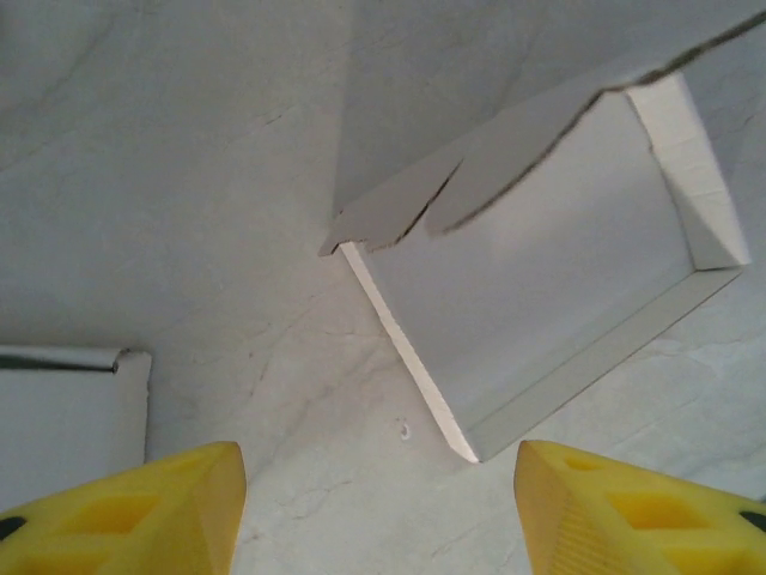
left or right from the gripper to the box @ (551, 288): right
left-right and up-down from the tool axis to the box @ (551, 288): right 3.9 in; down 1.7 in
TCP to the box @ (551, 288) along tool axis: 6.7 in
